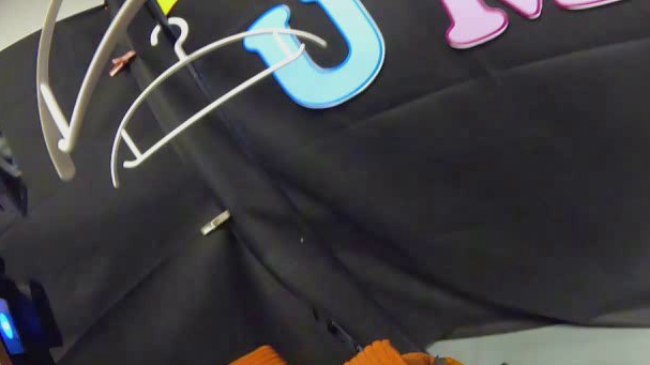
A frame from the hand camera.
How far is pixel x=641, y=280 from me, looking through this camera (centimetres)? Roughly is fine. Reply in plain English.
Pixel x=641, y=280 appears at a camera distance of 54 centimetres.
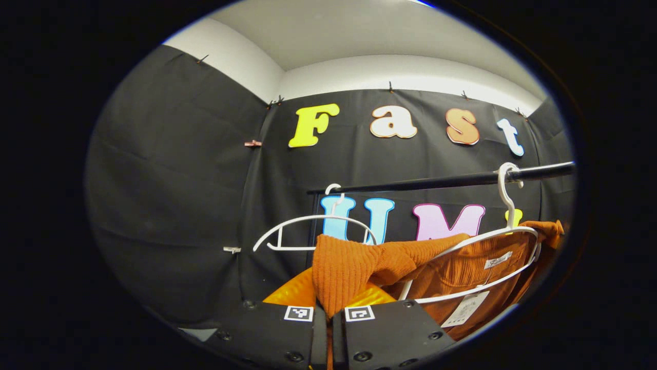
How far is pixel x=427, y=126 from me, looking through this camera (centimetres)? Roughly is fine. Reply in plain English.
Pixel x=427, y=126 appears at a camera distance of 66 centimetres.
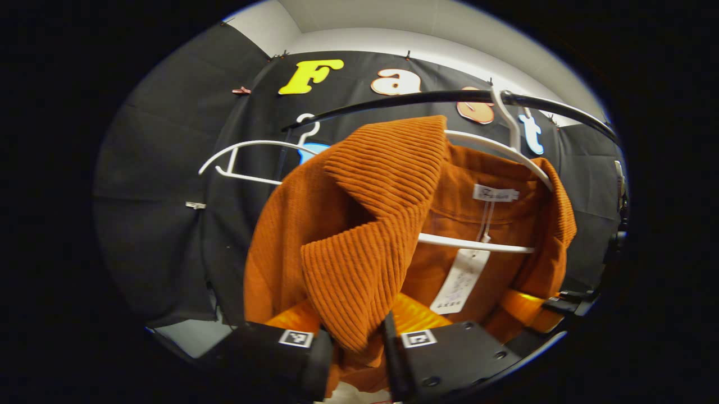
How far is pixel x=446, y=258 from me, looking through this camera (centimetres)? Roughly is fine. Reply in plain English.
Pixel x=446, y=258 appears at a camera distance of 14 centimetres.
